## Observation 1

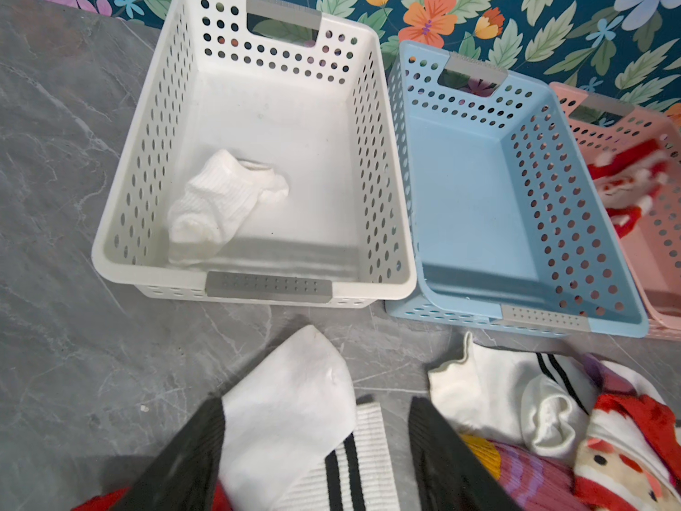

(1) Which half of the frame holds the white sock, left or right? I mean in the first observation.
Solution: left
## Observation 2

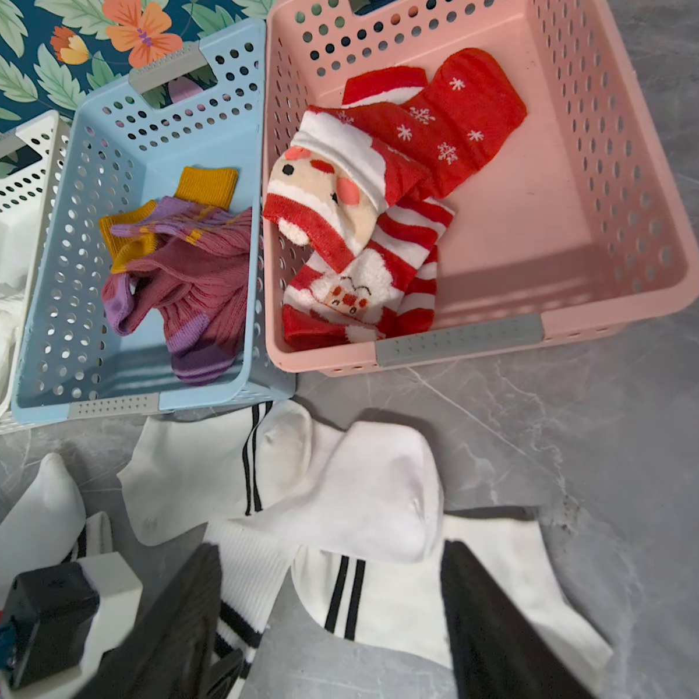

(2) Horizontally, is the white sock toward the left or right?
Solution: left
